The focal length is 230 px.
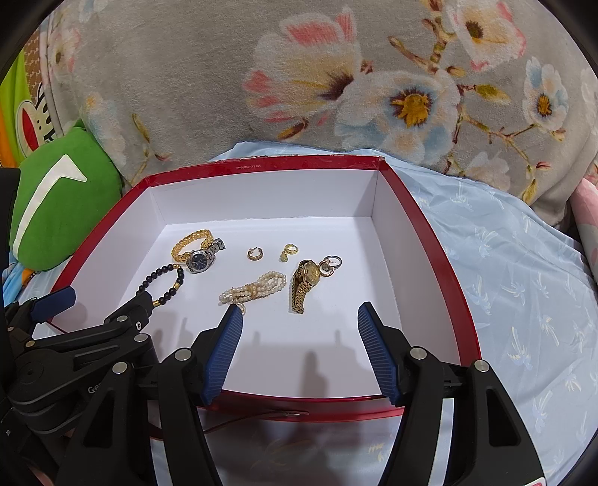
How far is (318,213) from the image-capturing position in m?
0.316

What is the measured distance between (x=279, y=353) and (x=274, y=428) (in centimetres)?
6.5

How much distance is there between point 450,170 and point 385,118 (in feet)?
0.569

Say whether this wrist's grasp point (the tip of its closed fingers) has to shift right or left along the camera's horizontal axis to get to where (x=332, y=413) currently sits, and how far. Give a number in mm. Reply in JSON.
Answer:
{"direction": "right", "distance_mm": 20}

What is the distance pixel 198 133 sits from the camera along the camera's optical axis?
1.125 feet

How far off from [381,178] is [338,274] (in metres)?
0.125

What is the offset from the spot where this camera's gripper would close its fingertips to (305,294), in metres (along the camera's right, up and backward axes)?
(0.003, -0.005, -0.092)

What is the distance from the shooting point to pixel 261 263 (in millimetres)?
255

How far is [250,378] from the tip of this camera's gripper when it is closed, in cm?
8.6

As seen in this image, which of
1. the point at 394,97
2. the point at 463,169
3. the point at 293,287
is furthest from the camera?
the point at 463,169

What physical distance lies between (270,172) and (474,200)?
0.322 metres

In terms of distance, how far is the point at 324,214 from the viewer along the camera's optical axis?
0.314 meters

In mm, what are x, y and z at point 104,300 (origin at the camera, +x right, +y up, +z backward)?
(-225, -57, -191)

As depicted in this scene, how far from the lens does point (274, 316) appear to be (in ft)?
0.680

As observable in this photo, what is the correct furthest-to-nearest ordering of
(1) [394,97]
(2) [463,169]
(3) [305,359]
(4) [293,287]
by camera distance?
(2) [463,169]
(1) [394,97]
(4) [293,287]
(3) [305,359]

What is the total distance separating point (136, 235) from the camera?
25.6 centimetres

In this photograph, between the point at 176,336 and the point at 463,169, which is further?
the point at 463,169

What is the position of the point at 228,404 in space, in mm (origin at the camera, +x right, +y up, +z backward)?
(-47, -100, -122)

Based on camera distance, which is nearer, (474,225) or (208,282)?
(208,282)

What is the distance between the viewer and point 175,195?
0.300 meters

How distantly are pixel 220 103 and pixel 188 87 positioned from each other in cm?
6.5

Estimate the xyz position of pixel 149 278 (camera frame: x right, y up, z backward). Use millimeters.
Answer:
(-184, -33, -238)

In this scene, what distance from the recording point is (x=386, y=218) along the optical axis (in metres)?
0.246

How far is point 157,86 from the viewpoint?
258mm

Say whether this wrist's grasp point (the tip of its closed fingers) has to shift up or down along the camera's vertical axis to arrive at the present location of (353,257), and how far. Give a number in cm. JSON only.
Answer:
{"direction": "up", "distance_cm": 3.0}

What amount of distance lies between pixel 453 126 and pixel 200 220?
0.446 meters

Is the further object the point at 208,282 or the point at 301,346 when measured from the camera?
the point at 208,282
